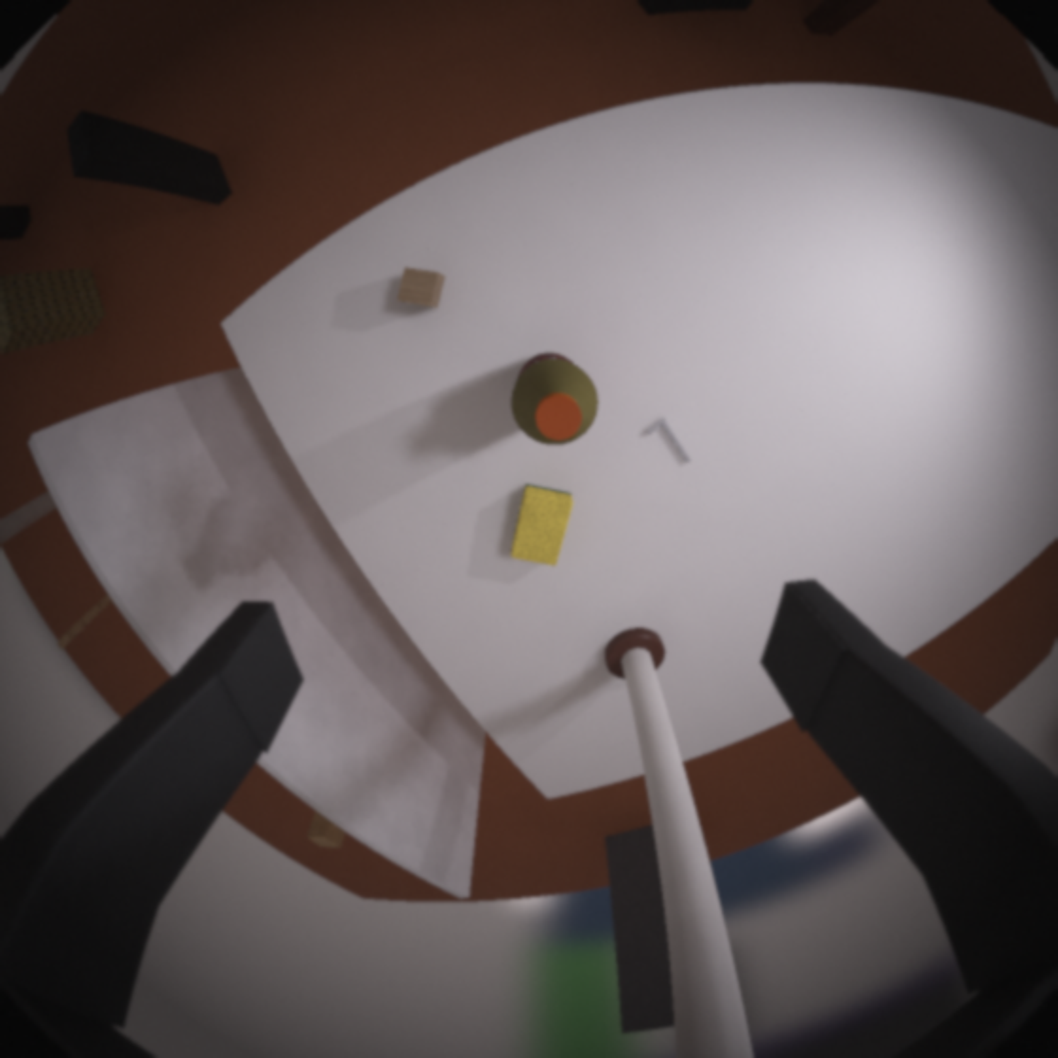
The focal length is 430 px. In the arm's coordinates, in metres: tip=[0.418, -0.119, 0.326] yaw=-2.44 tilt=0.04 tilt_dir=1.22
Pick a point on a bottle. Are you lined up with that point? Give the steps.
Bottle: pixel (556, 407)
Where the gripper would land: (533, 415)
Error right in the image: about 0.014 m
Error up in the image: about 0.010 m
Image right, in the arm's axes = (cos(yaw), sin(yaw)) = (cos(-2.44), sin(-2.44)) = (-0.764, -0.645)
Image up, in the arm's axes = (-sin(yaw), cos(yaw)) = (0.645, -0.764)
Move = error right * image right + error up * image up = 0.014 * (-0.764, -0.645) + 0.010 * (0.645, -0.764) = (-0.004, -0.017) m
New position = tip + move = (0.418, -0.119) + (-0.004, -0.017) = (0.414, -0.136) m
Distance to move = sqrt((-0.004)^2 + (-0.017)^2) = 0.017 m
Lined up (within 0.02 m)? 0.017 < 0.02, so yes
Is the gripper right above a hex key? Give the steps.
Hex key: pixel (671, 435)
Where the gripper would land: (533, 415)
Error right in the image: about 0.156 m
Error up in the image: about -0.054 m
Image right, in the arm's axes = (cos(yaw), sin(yaw)) = (cos(-2.44), sin(-2.44)) = (-0.764, -0.645)
Image up, in the arm's axes = (-sin(yaw), cos(yaw)) = (0.645, -0.764)
Move = error right * image right + error up * image up = 0.156 * (-0.764, -0.645) + (-0.054) * (0.645, -0.764) = (-0.154, -0.059) m
New position = tip + move = (0.418, -0.119) + (-0.154, -0.059) = (0.264, -0.178) m
Distance to move = sqrt((-0.154)^2 + (-0.059)^2) = 0.165 m
Lined up (within 0.02 m)? 0.165 >= 0.02, so no
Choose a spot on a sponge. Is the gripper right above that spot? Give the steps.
Sponge: pixel (541, 524)
Where the gripper would land: (533, 415)
Error right in the image: about 0.004 m
Error up in the image: about -0.152 m
Image right, in the arm's axes = (cos(yaw), sin(yaw)) = (cos(-2.44), sin(-2.44)) = (-0.764, -0.645)
Image up, in the arm's axes = (-sin(yaw), cos(yaw)) = (0.645, -0.764)
Move = error right * image right + error up * image up = 0.004 * (-0.764, -0.645) + (-0.152) * (0.645, -0.764) = (-0.101, 0.114) m
New position = tip + move = (0.418, -0.119) + (-0.101, 0.114) = (0.317, -0.005) m
Distance to move = sqrt((-0.101)^2 + 0.114^2) = 0.152 m
Lined up (within 0.02 m)? 0.152 >= 0.02, so no
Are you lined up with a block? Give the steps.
Block: pixel (420, 288)
Where the gripper would land: (533, 415)
Error right in the image: about -0.110 m
Error up in the image: about 0.113 m
Image right, in the arm's axes = (cos(yaw), sin(yaw)) = (cos(-2.44), sin(-2.44)) = (-0.764, -0.645)
Image up, in the arm's axes = (-sin(yaw), cos(yaw)) = (0.645, -0.764)
Move = error right * image right + error up * image up = -0.110 * (-0.764, -0.645) + 0.113 * (0.645, -0.764) = (0.157, -0.015) m
New position = tip + move = (0.418, -0.119) + (0.157, -0.015) = (0.575, -0.134) m
Distance to move = sqrt(0.157^2 + (-0.015)^2) = 0.158 m
Lined up (within 0.02 m)? 0.158 >= 0.02, so no
